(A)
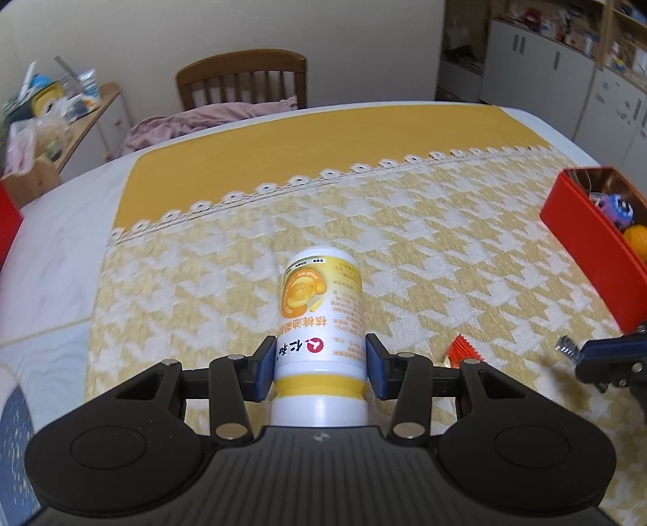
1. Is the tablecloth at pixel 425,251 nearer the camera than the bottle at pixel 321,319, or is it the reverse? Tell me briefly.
Should be the bottle.
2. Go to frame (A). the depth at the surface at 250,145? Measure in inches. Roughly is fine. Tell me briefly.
Depth: 14 in.
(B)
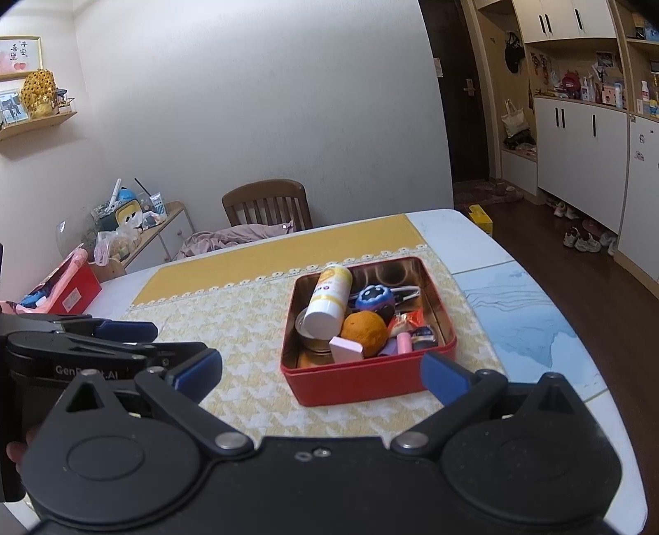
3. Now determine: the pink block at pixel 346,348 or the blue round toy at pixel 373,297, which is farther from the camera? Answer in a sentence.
The blue round toy is further away.
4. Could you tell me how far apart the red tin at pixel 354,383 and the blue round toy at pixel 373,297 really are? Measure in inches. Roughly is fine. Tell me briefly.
Best guess: 5 in.
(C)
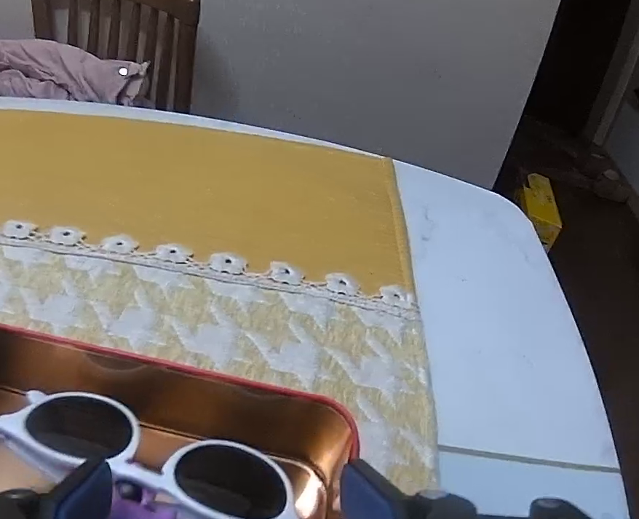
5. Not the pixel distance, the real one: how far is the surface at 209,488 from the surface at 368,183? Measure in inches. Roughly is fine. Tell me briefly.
About 12 in, straight-line.
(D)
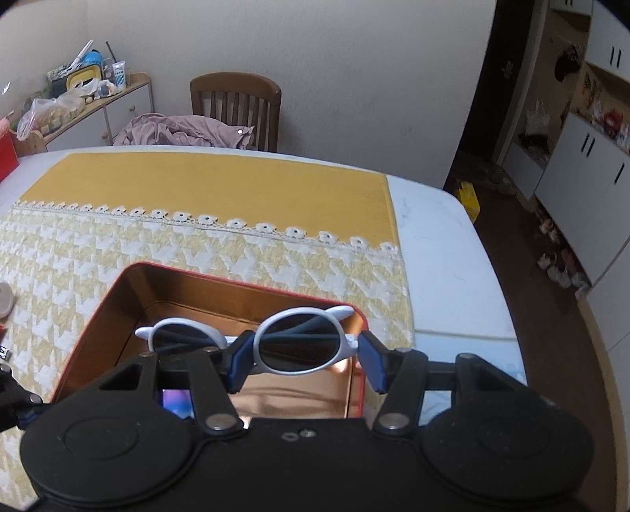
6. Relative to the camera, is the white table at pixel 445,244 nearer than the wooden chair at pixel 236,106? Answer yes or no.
Yes
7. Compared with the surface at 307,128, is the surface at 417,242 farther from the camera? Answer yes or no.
No
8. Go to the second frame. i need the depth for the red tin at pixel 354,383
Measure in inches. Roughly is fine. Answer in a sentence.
The depth is 12 in.
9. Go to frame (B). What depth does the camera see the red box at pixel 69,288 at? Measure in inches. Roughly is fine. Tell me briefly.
Roughly 26 in from the viewpoint.
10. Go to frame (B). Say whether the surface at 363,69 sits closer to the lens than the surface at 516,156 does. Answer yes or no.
Yes
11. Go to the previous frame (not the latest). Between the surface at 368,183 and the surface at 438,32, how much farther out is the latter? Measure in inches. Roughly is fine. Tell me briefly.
Around 24 in deeper.
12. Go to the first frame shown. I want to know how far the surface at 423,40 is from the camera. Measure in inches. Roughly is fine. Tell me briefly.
37 in or so.
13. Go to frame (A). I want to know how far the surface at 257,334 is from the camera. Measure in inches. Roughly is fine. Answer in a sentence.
I'd say 8 in.
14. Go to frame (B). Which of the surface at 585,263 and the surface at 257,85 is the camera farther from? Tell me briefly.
The surface at 585,263, by depth.
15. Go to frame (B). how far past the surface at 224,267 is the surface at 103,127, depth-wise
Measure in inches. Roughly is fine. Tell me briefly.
Just about 16 in.
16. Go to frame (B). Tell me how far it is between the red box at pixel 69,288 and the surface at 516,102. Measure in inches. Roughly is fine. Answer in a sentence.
I get 137 in.
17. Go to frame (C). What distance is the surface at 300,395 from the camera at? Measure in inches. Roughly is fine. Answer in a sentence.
The depth is 8 in.
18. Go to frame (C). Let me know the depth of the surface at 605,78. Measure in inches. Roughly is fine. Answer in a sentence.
It's 100 in away.
